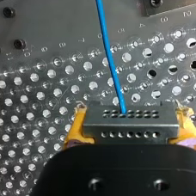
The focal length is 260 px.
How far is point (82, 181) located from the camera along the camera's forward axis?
0.244 ft

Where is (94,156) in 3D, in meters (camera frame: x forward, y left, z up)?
(0.084, 0.001, -0.019)

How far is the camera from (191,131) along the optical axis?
11.4cm

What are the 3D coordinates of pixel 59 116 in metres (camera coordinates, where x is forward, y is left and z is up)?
(0.283, 0.041, -0.020)

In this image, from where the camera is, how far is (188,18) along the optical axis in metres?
0.216

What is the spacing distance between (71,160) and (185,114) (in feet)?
0.220

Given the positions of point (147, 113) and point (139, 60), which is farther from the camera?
point (139, 60)

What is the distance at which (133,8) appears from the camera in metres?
0.229

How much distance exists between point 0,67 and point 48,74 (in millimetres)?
55

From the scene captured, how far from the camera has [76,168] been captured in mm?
80

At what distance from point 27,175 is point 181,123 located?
9.88 inches

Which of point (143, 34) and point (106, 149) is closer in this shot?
point (106, 149)

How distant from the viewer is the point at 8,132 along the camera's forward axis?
30.9 cm

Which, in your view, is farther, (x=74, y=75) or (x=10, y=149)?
(x=10, y=149)

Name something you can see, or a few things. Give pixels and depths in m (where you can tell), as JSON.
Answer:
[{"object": "grey connector", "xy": [129, 120], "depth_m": 0.114}, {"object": "blue cable", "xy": [109, 52]}, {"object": "counter", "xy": [3, 108], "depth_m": 0.302}]

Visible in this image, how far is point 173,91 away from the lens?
237 millimetres

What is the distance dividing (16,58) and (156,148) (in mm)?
228

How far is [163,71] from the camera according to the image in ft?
0.771
